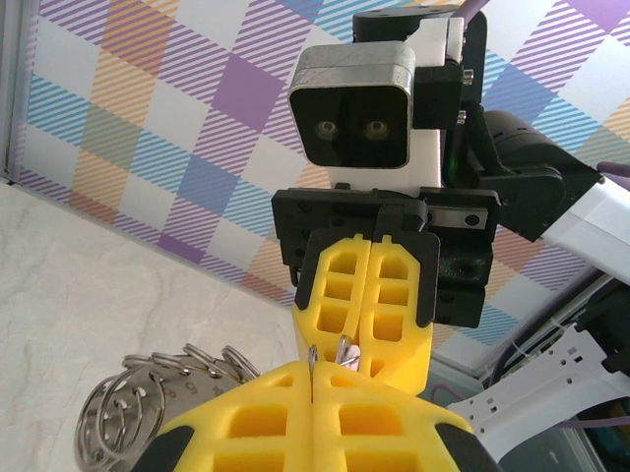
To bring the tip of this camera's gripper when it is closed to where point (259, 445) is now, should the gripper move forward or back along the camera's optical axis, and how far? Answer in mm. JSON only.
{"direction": "back", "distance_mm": 34}

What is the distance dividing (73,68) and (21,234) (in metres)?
0.26

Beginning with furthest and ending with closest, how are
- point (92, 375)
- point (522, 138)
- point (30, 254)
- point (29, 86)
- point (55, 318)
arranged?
point (29, 86), point (30, 254), point (55, 318), point (92, 375), point (522, 138)

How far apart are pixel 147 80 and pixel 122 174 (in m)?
0.18

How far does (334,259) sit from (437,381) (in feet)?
2.38

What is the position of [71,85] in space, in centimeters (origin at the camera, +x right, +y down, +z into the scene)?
(-37.3, -23.9, 59.9)

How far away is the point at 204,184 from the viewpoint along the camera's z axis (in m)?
0.67

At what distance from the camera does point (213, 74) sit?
57.6 centimetres

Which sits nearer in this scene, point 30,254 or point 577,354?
point 577,354

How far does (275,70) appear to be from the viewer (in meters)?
0.57

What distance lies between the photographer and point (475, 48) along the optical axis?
0.667 feet

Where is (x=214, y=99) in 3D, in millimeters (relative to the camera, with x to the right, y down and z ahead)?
(-147, -213, 596)

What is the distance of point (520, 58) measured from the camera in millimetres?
531

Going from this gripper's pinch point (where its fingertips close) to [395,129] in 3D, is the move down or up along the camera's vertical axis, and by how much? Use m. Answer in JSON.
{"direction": "up", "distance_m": 0.073}

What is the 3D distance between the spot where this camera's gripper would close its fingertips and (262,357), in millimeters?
537

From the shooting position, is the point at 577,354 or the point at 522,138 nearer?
the point at 522,138

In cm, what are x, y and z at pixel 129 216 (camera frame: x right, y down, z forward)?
(-33.6, -3.8, 71.9)

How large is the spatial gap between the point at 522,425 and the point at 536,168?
0.32 m

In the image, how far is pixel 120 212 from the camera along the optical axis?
71.5 cm

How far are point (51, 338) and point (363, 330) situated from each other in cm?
48.2

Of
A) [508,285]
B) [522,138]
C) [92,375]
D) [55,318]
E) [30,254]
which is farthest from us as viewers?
[508,285]

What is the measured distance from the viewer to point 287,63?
56.0 cm

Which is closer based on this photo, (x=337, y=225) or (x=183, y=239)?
(x=337, y=225)

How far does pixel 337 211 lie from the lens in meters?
0.17

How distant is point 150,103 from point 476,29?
0.54 metres

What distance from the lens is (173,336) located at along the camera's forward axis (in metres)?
0.55

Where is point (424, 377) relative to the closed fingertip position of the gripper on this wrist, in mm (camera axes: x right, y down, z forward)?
(40, 15, 44)
